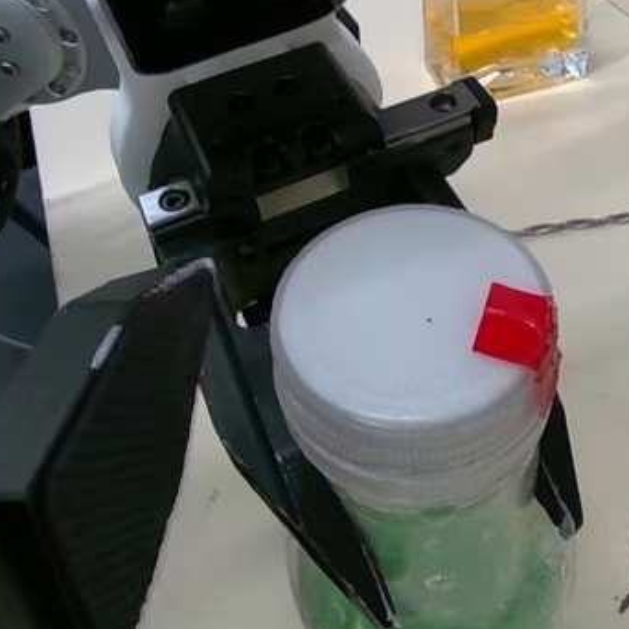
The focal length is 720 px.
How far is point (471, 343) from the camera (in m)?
0.099
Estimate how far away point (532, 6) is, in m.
0.396
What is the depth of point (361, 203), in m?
0.151
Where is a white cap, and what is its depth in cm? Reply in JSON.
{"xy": [412, 420], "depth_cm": 9.2}
